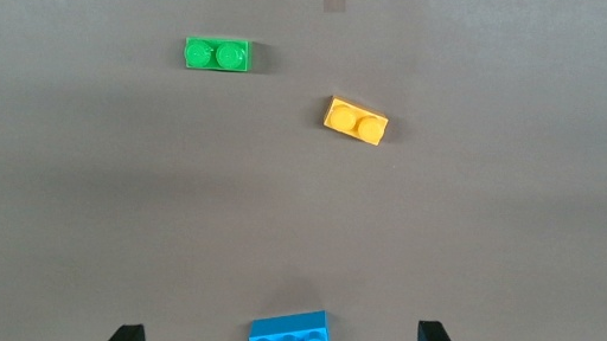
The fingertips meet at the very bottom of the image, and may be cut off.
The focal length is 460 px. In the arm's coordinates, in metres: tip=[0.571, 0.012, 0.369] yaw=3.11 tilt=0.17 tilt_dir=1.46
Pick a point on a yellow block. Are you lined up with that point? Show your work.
Yellow block: at (356, 120)
Going straight down, the gripper lands at: (308, 129)
Offset right in the picture ≈ 0.052 m
Offset up in the picture ≈ 0.016 m
Picture right, in the arm's axes = (cos(yaw), sin(yaw)) = (cos(3.11), sin(3.11)) = (-1.000, 0.032)
Picture up, in the arm's axes = (-sin(yaw), cos(yaw)) = (-0.032, -1.000)
Move = offset right · picture right + offset up · picture up = 0.052 · (-1.000, 0.032) + 0.016 · (-0.032, -1.000) = (-0.053, -0.014) m
Target = tip + move = (0.571, 0.012) + (-0.053, -0.014) = (0.518, -0.002) m
Length of the move = √((-0.053)² + (-0.014)²) = 0.055 m
Lined up (within 0.02 m)? 0.055 ≥ 0.02, so no
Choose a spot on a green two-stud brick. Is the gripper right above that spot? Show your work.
Green two-stud brick: at (217, 53)
Going straight down, the gripper lands at: (308, 129)
Offset right in the picture ≈ -0.089 m
Offset up in the picture ≈ 0.087 m
Picture right, in the arm's axes = (cos(yaw), sin(yaw)) = (cos(3.11), sin(3.11)) = (-1.000, 0.032)
Picture up, in the arm's axes = (-sin(yaw), cos(yaw)) = (-0.032, -1.000)
Move = offset right · picture right + offset up · picture up = -0.089 · (-1.000, 0.032) + 0.087 · (-0.032, -1.000) = (0.086, -0.090) m
Target = tip + move = (0.571, 0.012) + (0.086, -0.090) = (0.657, -0.078) m
Length of the move = √(0.086² + (-0.090)²) = 0.124 m
Lined up (within 0.02 m)? 0.124 ≥ 0.02, so no
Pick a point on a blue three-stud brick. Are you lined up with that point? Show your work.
Blue three-stud brick: at (287, 339)
Going straight down, the gripper lands at: (308, 129)
Offset right in the picture ≈ -0.028 m
Offset up in the picture ≈ -0.247 m
Picture right, in the arm's axes = (cos(yaw), sin(yaw)) = (cos(3.11), sin(3.11)) = (-1.000, 0.032)
Picture up, in the arm's axes = (-sin(yaw), cos(yaw)) = (-0.032, -1.000)
Move = offset right · picture right + offset up · picture up = -0.028 · (-1.000, 0.032) + (-0.247) · (-0.032, -1.000) = (0.036, 0.246) m
Target = tip + move = (0.571, 0.012) + (0.036, 0.246) = (0.607, 0.258) m
Length of the move = √(0.036² + 0.246²) = 0.249 m
Lined up (within 0.02 m)? 0.249 ≥ 0.02, so no
